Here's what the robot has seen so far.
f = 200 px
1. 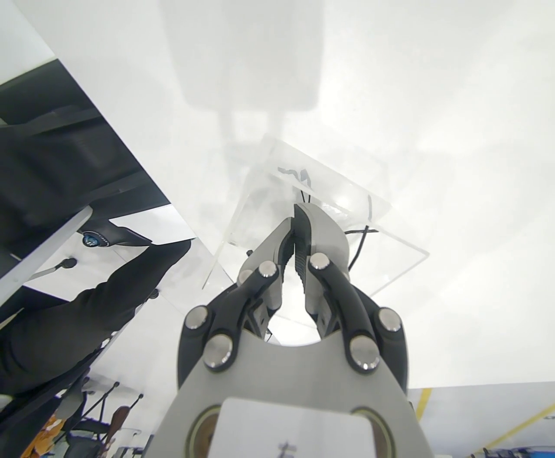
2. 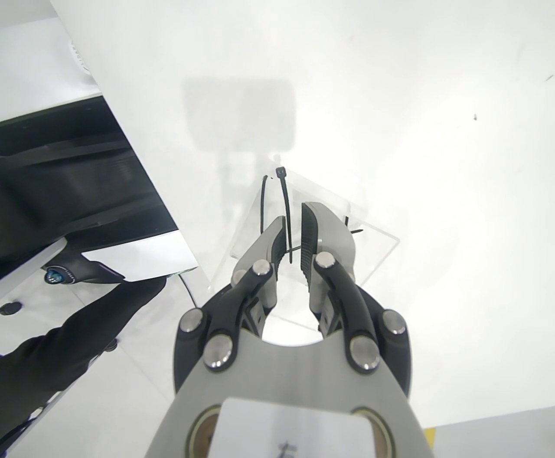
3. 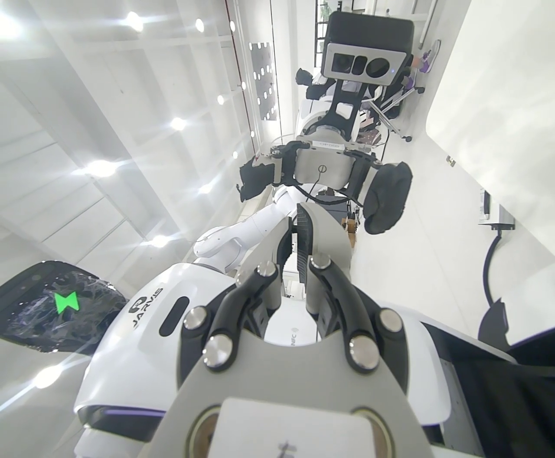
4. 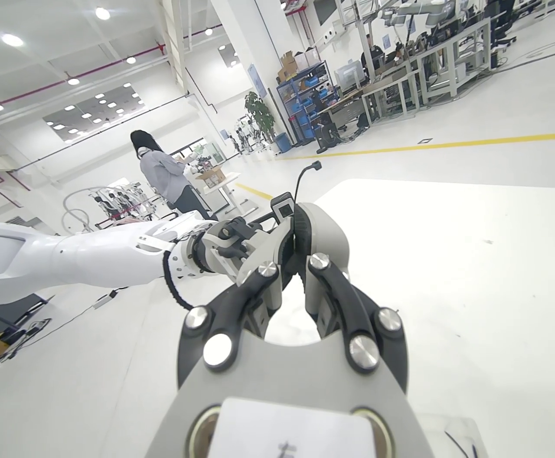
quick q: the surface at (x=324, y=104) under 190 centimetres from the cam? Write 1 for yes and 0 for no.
0
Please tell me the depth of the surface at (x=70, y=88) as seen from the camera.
458.9 centimetres
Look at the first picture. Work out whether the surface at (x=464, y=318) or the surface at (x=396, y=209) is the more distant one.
the surface at (x=464, y=318)
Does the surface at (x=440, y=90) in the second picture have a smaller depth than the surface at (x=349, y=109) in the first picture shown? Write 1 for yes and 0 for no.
0
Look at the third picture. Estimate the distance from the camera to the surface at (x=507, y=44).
29.9 centimetres
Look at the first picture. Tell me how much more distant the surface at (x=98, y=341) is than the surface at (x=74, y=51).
48.2 centimetres
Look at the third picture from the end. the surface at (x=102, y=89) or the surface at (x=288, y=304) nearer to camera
the surface at (x=102, y=89)
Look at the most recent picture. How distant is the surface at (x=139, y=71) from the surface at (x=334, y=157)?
597.7 centimetres
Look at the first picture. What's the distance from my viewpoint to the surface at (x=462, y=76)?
9.0 centimetres
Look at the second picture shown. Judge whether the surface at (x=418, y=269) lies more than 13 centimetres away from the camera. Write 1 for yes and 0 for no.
1
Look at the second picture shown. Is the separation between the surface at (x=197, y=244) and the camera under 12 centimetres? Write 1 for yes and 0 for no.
0
